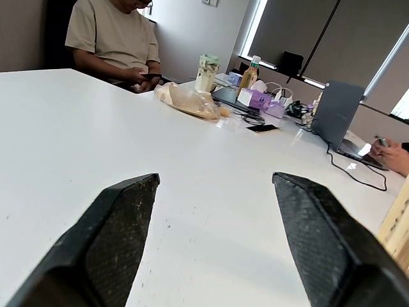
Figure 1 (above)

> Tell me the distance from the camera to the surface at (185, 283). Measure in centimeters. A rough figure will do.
I'd say 17 cm.
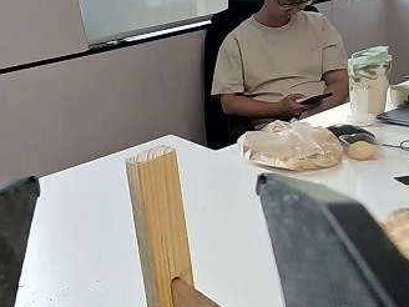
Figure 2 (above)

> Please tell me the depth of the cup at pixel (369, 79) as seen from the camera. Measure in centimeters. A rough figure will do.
Looks like 89 cm.
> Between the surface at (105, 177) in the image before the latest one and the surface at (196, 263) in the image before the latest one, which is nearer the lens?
The surface at (196, 263) in the image before the latest one, by the look of it.
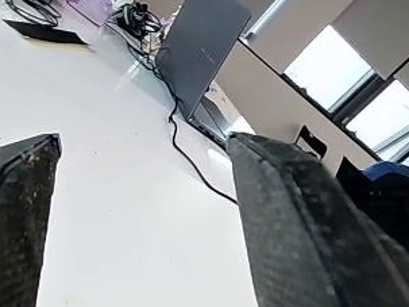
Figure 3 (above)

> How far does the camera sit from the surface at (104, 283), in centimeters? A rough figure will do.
Close to 28 cm.
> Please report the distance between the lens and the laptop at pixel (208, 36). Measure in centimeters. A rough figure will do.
That's 82 cm.
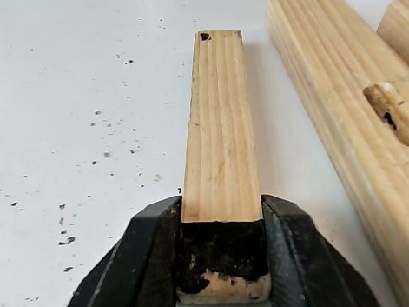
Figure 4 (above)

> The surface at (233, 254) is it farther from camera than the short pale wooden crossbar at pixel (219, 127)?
No.
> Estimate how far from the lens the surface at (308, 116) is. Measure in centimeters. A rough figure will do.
Its depth is about 14 cm.
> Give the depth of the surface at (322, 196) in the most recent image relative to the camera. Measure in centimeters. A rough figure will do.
11 cm from the camera.
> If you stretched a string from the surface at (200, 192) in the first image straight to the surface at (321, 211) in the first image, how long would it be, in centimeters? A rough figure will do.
About 23 cm apart.
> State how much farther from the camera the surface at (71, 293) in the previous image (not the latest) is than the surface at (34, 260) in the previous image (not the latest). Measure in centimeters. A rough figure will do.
17 cm more distance.
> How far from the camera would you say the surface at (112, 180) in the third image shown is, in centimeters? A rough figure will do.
Its depth is about 39 cm.
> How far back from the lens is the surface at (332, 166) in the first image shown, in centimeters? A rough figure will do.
Roughly 61 cm.
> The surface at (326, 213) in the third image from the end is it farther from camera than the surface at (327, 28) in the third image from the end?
No.
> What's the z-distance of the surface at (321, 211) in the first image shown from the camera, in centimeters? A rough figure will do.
6 cm, roughly.
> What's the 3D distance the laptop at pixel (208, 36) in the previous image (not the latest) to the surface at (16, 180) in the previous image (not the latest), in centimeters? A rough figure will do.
My estimate is 79 cm.
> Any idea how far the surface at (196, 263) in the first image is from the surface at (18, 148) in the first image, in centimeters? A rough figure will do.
Looks like 26 cm.
